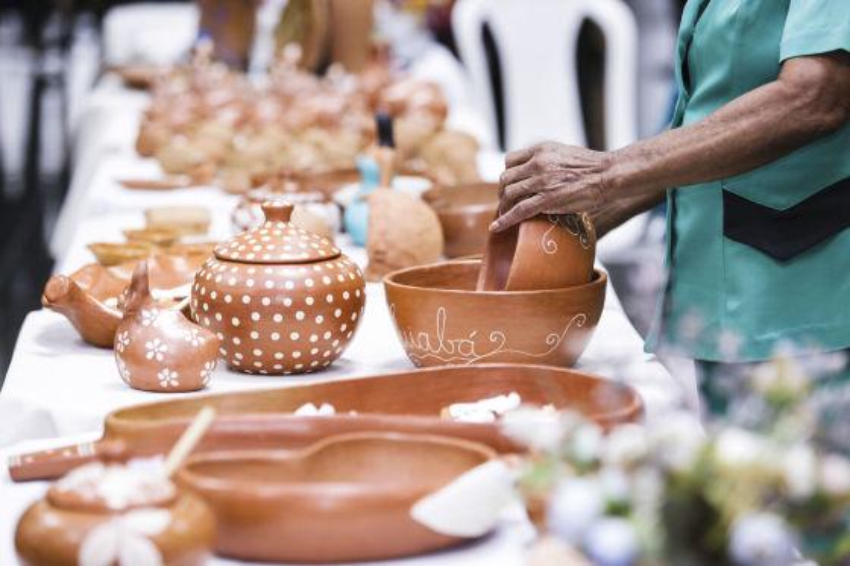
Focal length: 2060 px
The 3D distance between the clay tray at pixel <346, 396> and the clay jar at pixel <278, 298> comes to 25 cm.
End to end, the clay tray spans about 60 cm.
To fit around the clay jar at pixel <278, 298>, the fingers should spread 19 cm.
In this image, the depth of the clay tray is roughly 206 cm.
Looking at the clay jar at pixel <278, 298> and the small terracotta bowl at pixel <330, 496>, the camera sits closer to the small terracotta bowl.
